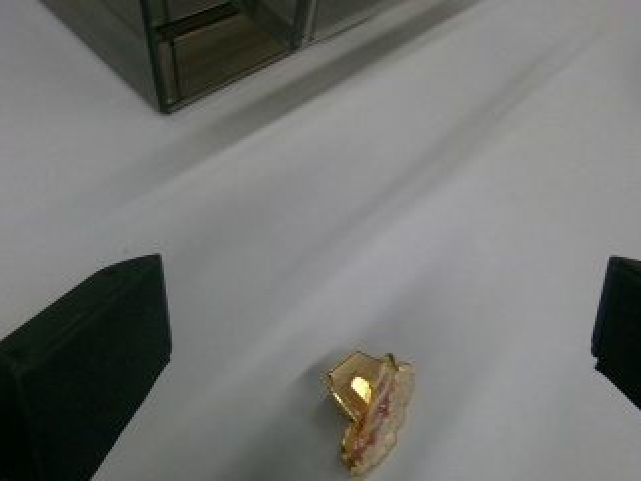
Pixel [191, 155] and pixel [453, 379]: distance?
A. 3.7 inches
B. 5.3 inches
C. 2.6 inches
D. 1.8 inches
B
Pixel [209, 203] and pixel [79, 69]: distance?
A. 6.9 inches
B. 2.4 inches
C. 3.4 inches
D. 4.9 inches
C
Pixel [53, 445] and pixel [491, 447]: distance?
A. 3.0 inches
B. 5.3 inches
B
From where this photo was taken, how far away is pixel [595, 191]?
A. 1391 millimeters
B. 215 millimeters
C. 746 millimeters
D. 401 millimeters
B
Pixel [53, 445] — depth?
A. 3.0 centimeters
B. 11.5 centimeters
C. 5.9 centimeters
C
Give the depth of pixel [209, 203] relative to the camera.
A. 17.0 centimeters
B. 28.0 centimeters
A
